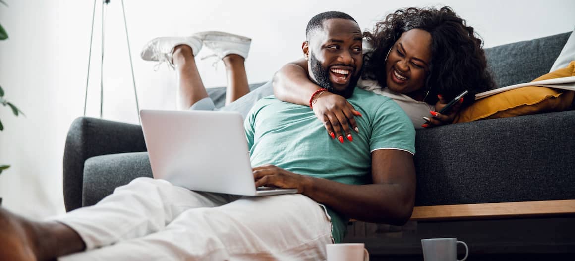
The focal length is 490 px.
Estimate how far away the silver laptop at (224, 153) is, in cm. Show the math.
Edges: (140, 111), (296, 191)
Physical size ≈ 42.1 cm
Apparent size = √((296 − 140)² + (191 − 111)²) = 175 px
Distance from the camera = focal length × physical size / apparent size = 490 × 42.1 / 175 = 117.9 cm
